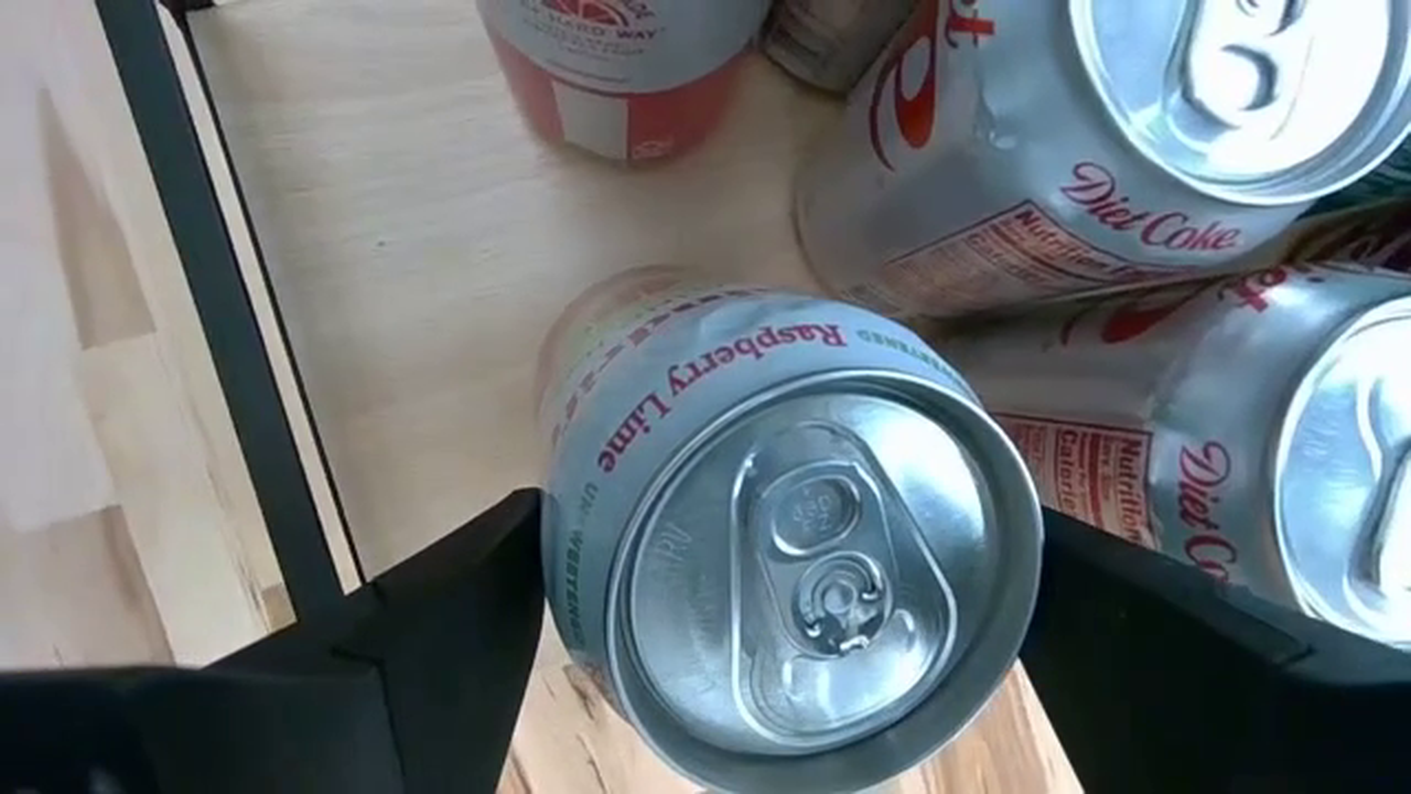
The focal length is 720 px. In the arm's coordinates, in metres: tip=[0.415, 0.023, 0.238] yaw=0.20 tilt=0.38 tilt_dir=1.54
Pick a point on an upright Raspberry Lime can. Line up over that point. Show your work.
Upright Raspberry Lime can: at (785, 550)
Spot straight below the gripper: (788, 518)
Offset right in the image ~ -0.005 m
Offset up in the image ~ 0.001 m
Image right, in the arm's axes = (cos(yaw), sin(yaw)) = (cos(0.20), sin(0.20)) = (0.980, 0.199)
Image up, in the arm's axes = (-sin(yaw), cos(yaw)) = (-0.199, 0.980)
Move = offset right * image right + offset up * image up = -0.005 * (0.980, 0.199) + 0.001 * (-0.199, 0.980) = (-0.005, 0.000) m
New position = tip + move = (0.415, 0.023) + (-0.005, 0.000) = (0.410, 0.023) m
Distance to move = sqrt((-0.005)**2 + 0.000**2) = 0.005 m
Lined up to begin with (within 0.02 m)? 0.005 < 0.02, so yes
